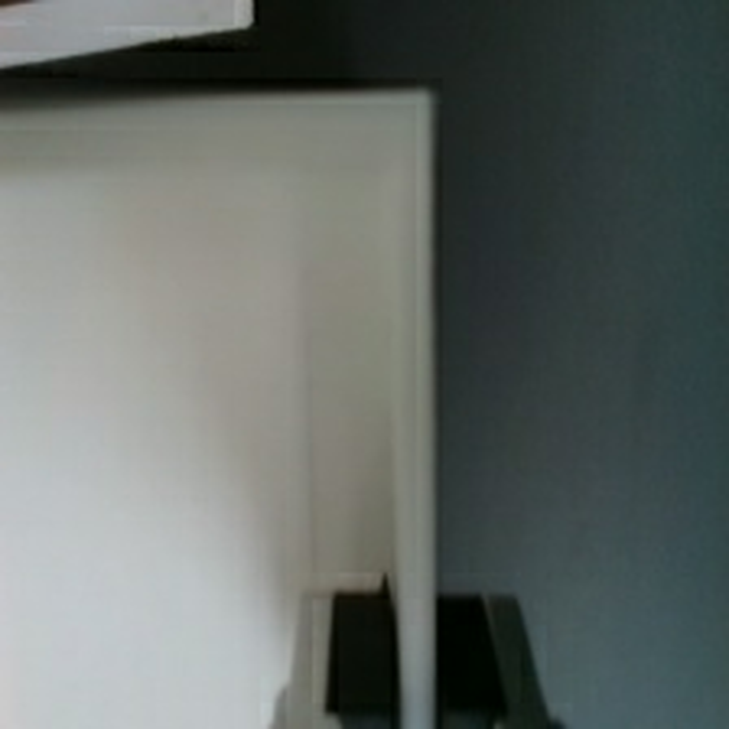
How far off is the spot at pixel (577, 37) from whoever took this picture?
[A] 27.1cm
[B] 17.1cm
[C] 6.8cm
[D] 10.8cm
B

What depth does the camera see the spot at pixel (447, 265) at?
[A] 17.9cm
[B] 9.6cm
A

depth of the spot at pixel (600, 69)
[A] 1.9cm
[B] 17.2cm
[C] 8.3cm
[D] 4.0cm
B

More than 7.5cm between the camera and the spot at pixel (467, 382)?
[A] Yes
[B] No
A

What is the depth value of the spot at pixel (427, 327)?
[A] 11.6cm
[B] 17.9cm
B

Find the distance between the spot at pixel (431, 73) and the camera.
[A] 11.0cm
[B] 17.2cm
B

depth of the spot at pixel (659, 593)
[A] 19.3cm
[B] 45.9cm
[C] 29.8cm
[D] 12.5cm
A

